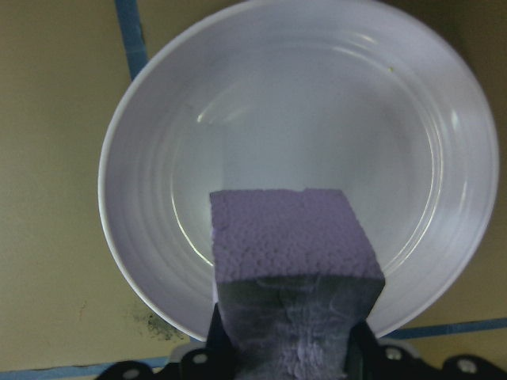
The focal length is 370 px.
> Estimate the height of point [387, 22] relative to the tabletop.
It's 2.1 centimetres up.
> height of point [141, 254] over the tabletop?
Its height is 1.9 centimetres.
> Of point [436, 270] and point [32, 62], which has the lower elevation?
It's point [32, 62].
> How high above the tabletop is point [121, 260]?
Its height is 2.7 centimetres.
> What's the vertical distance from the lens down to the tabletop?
It's 19.1 centimetres up.
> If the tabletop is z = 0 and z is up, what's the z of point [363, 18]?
Its height is 2.0 centimetres.
